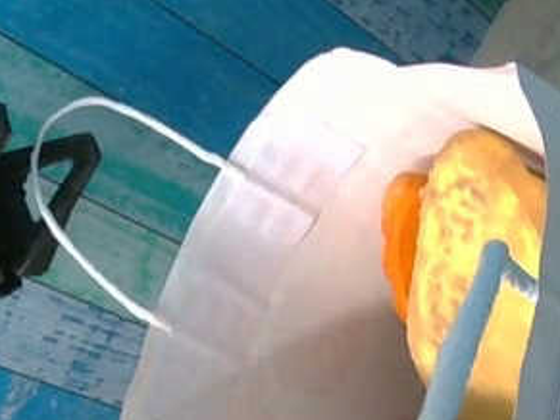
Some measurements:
Q: quick q: the spot at pixel (x=414, y=203) farther from cam than the spot at pixel (x=85, y=280)?
A: no
Q: Measure the straight-line distance from the spot at pixel (x=447, y=193) to the spot at pixel (x=160, y=60). I need it in cm. Round it.
A: 40
Q: Between the spot at pixel (x=447, y=193) and the spot at pixel (x=10, y=106), which is further from where the shot was taken?
A: spot at pixel (x=10, y=106)
Q: From where this photo was taken, how far away is the spot at pixel (x=231, y=392), in cm? Round it.
A: 33
Q: what is distance of the spot at pixel (x=160, y=60) to the camera
I need it in cm. Round it.
A: 63
